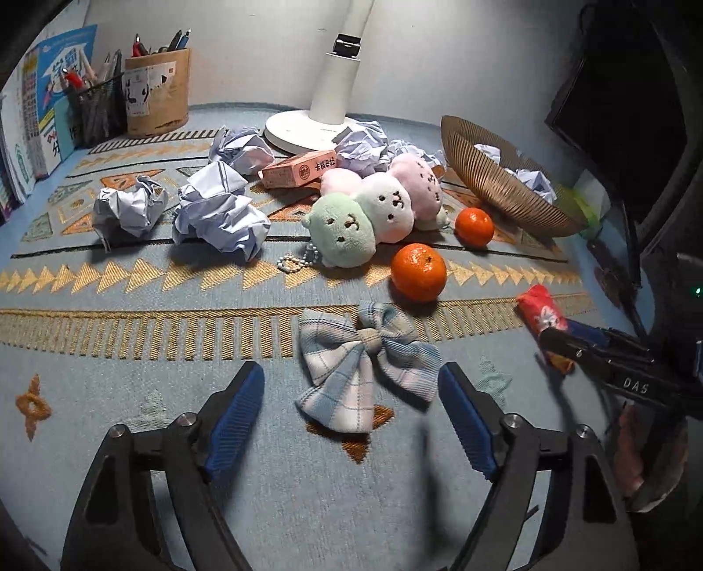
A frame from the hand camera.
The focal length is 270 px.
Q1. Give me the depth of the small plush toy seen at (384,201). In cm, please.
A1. 16.9

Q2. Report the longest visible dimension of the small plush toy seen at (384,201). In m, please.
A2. 0.050

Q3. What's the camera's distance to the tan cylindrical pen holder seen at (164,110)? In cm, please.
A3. 22.5

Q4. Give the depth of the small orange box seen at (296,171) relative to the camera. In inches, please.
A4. 7.5

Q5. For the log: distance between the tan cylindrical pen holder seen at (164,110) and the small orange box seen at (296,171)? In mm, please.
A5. 243

